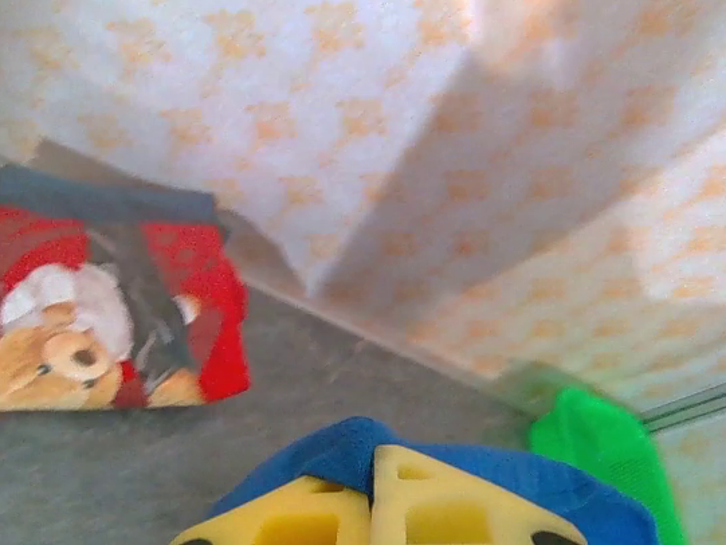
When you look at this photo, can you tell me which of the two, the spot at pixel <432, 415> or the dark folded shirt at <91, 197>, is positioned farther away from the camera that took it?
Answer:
The spot at pixel <432, 415>.
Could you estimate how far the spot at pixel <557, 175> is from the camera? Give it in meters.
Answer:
0.577m.
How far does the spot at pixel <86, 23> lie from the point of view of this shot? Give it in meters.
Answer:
0.488m.
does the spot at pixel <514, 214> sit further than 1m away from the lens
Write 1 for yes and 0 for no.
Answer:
0
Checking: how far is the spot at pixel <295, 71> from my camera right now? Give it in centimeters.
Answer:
51.0cm.
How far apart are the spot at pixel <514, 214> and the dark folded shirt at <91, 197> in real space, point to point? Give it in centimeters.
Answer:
47.2cm.
